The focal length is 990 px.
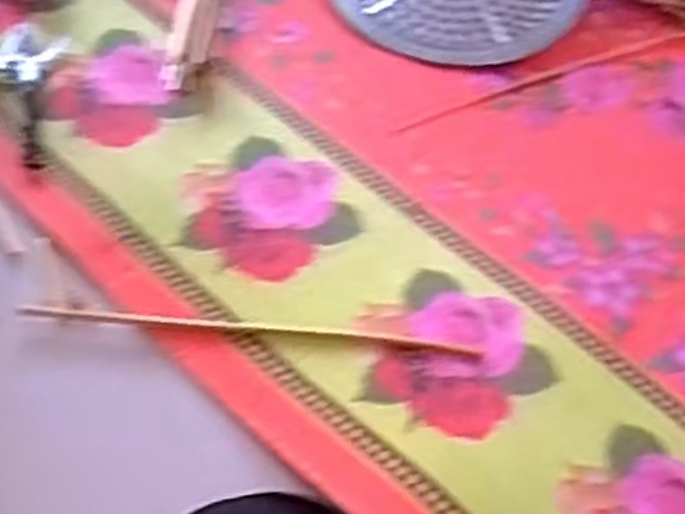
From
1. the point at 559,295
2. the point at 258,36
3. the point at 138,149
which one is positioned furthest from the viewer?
the point at 258,36

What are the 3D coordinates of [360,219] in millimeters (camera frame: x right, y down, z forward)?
(18, -36, 952)

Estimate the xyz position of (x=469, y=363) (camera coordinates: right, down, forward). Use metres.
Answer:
(0.110, 0.091, 0.851)

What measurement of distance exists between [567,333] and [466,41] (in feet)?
1.276

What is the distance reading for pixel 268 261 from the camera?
3.025ft

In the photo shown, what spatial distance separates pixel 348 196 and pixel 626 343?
0.976 ft

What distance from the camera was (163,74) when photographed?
1.032 metres

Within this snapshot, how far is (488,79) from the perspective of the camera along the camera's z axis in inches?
42.78

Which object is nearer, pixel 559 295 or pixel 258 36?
pixel 559 295

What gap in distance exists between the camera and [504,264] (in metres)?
0.925

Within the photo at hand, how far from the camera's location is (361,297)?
896 mm

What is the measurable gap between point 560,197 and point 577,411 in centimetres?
24.3

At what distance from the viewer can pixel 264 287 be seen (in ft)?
2.970

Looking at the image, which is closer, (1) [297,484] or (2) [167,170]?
(1) [297,484]

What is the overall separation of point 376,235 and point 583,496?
1.006 feet

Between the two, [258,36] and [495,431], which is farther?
[258,36]

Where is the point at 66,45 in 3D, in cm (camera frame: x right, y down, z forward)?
(-29.2, -22.5, 106.1)

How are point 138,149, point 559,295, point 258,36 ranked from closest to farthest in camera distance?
1. point 559,295
2. point 138,149
3. point 258,36

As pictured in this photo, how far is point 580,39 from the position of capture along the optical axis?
110.6 centimetres

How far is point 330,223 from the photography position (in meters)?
0.945

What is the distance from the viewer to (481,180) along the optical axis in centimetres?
99.4

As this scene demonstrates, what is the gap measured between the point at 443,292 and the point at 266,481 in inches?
9.17

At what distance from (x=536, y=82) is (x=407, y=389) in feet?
1.375
